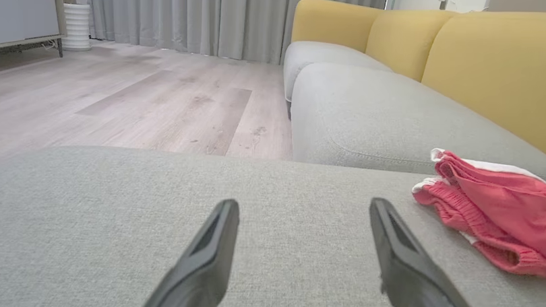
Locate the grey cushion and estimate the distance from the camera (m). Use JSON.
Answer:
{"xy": [40, 229], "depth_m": 0.264}

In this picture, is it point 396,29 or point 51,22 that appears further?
point 51,22

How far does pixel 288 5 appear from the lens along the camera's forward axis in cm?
344.3

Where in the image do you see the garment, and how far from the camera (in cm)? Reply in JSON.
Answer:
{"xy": [535, 222], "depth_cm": 23.5}

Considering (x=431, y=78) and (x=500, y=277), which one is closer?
(x=500, y=277)

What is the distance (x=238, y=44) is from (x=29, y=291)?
358.5 centimetres

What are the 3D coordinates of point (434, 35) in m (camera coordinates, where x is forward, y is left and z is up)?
(1.571, -0.778, 0.572)

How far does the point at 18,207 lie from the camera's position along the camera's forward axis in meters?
0.29

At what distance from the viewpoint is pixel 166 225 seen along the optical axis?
0.907 ft

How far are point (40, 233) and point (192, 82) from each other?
2.22m

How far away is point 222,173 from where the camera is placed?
0.38 m

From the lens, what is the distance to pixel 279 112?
1984 mm

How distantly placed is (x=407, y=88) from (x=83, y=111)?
141.3 cm

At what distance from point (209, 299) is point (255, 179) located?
0.30 metres

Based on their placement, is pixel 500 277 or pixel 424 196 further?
pixel 424 196

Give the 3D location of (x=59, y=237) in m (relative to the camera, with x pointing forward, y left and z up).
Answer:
(0.256, 0.161, -0.064)

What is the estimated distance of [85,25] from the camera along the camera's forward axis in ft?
9.51

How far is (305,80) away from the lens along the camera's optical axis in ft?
4.28

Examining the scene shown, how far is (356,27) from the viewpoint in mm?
2651
